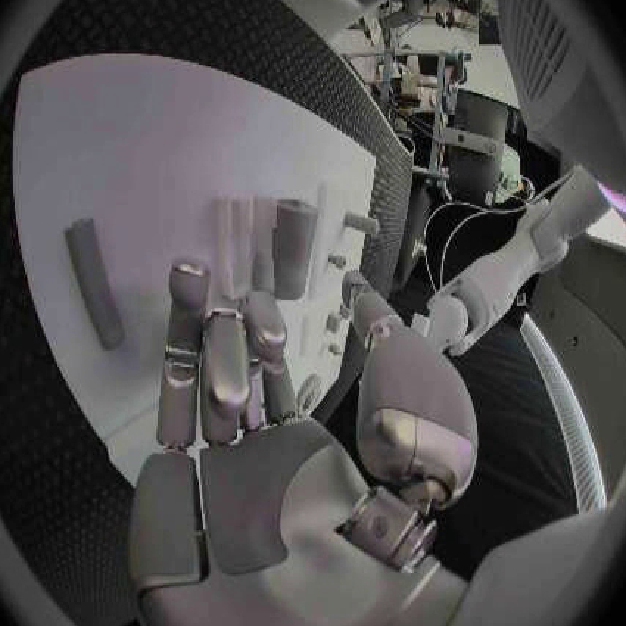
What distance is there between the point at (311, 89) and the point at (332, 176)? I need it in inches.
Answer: Roughly 3.0 inches
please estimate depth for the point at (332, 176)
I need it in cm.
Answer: Roughly 19.5 centimetres
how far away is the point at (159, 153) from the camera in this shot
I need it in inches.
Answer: Roughly 2.7 inches
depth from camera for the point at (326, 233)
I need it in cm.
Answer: Roughly 21.2 centimetres
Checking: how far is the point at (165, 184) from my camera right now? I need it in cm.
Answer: Roughly 7.8 centimetres
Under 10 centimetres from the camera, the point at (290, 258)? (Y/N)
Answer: N
